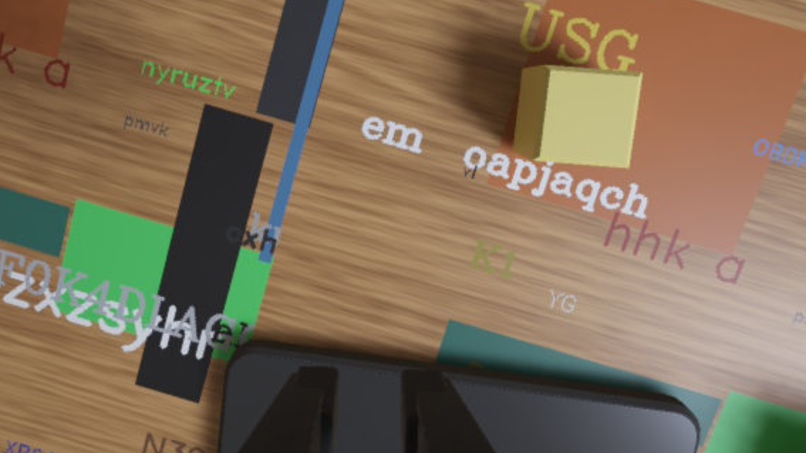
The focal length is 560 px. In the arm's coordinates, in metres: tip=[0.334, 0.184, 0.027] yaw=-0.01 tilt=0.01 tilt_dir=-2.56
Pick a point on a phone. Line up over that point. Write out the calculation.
Phone: at (516, 412)
Spot straight below the gripper: (373, 270)
Gap right in the picture: about 0.042 m
Gap up in the picture: about -0.039 m
Picture right, in the arm's axes = (cos(yaw), sin(yaw)) = (cos(-0.01), sin(-0.01)) = (1.000, -0.010)
Picture up, in the arm's axes = (-sin(yaw), cos(yaw)) = (0.010, 1.000)
Move = gap right * picture right + gap up * picture up = 0.042 * (1.000, -0.010) + (-0.039) * (0.010, 1.000) = (0.042, -0.039) m
Target = tip + move = (0.334, 0.184) + (0.042, -0.039) = (0.376, 0.145) m
Length of the move = sqrt(0.042^2 + (-0.039)^2) = 0.057 m
Lined up already (within 0.02 m)? 0.057 >= 0.02, so no
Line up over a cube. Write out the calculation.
Cube: at (577, 115)
Spot straight below the gripper: (373, 270)
Gap right in the picture: about 0.049 m
Gap up in the picture: about 0.047 m
Picture right, in the arm's axes = (cos(yaw), sin(yaw)) = (cos(-0.01), sin(-0.01)) = (1.000, -0.010)
Picture up, in the arm's axes = (-sin(yaw), cos(yaw)) = (0.010, 1.000)
Move = gap right * picture right + gap up * picture up = 0.049 * (1.000, -0.010) + 0.047 * (0.010, 1.000) = (0.049, 0.047) m
Target = tip + move = (0.334, 0.184) + (0.049, 0.047) = (0.383, 0.231) m
Length of the move = sqrt(0.049^2 + 0.047^2) = 0.068 m
Lined up already (within 0.02 m)? 0.068 >= 0.02, so no
